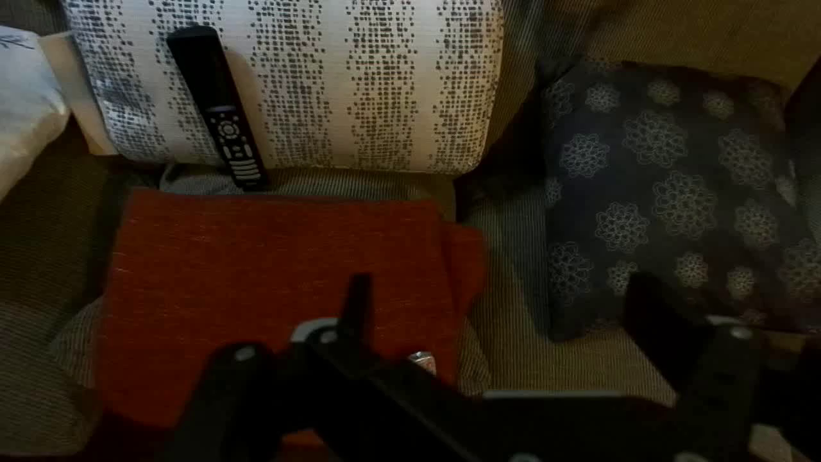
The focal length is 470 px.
Does the black remote come before or after the image centre in a left-to-right scan?
Options: after | before
before
If air were blown at the black remote from the outside inward toward the photo's middle, which way would the black remote be pushed, left or right?
Options: right | left
right
